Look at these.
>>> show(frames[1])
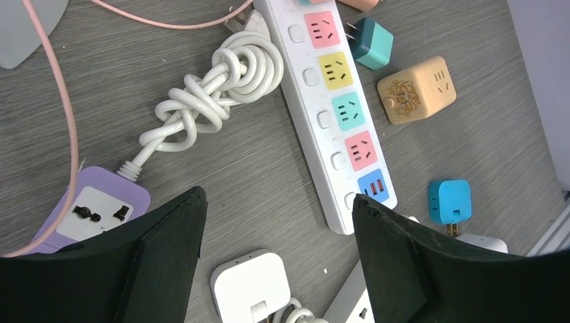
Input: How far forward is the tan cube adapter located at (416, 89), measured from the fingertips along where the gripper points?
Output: Approximately 0.172 m.
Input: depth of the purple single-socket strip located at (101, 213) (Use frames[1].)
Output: Maybe 0.193 m.
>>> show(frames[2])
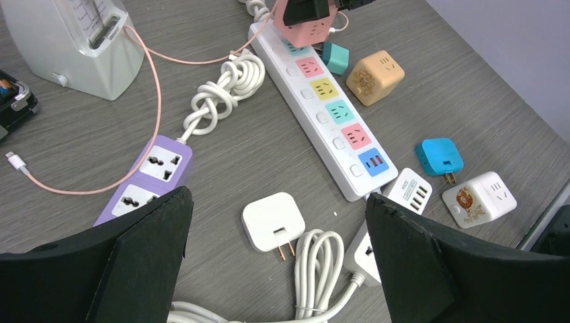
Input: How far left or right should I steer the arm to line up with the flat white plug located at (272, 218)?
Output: About 0.011 m to the left, I think.
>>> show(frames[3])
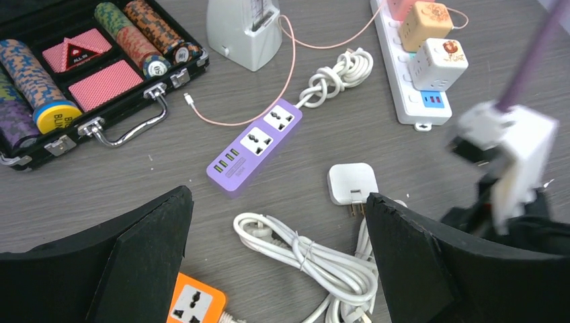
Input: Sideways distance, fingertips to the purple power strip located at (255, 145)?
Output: Roughly 0.036 m to the left.
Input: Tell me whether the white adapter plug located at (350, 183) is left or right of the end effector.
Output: Hmm, right.
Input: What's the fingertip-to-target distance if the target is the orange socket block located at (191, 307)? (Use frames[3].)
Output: Around 0.225 m to the orange socket block located at (191, 307).
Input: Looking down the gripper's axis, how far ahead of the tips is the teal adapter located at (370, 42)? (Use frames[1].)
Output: The teal adapter located at (370, 42) is 0.220 m ahead.
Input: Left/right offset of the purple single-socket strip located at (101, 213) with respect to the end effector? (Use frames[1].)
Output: Just about 0.120 m to the left.
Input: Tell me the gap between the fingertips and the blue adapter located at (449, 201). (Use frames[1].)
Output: Around 0.312 m, I'd say.
